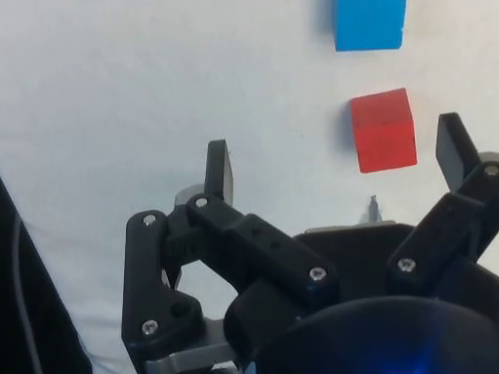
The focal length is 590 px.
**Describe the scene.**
A black robotic gripper reaches over a white surface. A red block sits near its right finger, and a blue block is partly visible at the top edge of the view. A dark area with a cable-like line shows at the lower left.

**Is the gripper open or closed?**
It's open.

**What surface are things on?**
They are on a plain white surface.

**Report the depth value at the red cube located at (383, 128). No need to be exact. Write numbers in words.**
nineteen inches

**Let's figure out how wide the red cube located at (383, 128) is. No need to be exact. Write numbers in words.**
two inches

